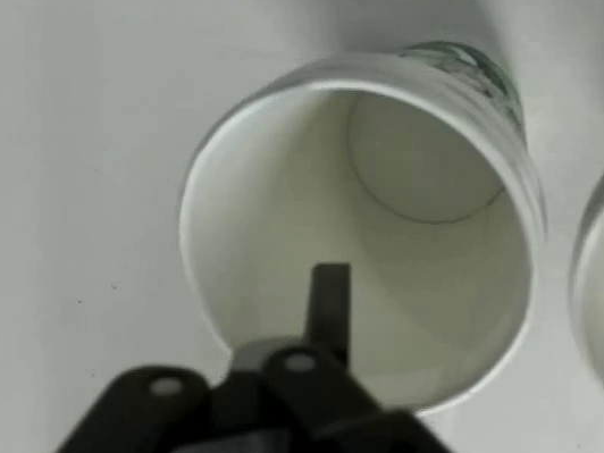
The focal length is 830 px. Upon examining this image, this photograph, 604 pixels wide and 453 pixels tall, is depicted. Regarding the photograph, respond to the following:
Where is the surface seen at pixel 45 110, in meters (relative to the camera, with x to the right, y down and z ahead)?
(-0.113, -0.051, 0.377)

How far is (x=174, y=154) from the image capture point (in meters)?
0.36

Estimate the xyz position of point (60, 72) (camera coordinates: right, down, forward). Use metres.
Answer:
(-0.104, -0.067, 0.368)

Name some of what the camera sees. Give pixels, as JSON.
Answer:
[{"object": "top cup", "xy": [368, 238]}]

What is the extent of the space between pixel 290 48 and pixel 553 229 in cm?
12.5

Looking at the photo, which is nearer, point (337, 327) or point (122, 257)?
point (337, 327)

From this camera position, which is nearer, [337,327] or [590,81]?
[337,327]

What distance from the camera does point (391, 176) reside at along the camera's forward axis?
1.071ft

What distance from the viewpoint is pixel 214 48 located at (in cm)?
34.0

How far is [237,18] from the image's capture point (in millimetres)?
333

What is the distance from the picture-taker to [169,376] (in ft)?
0.38

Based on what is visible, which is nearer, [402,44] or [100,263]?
[402,44]

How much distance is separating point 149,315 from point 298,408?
0.964 feet

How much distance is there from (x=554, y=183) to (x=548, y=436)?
0.11m

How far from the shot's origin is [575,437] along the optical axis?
347mm

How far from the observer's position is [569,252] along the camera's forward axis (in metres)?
0.32

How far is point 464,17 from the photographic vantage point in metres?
0.30

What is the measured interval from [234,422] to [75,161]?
0.28m
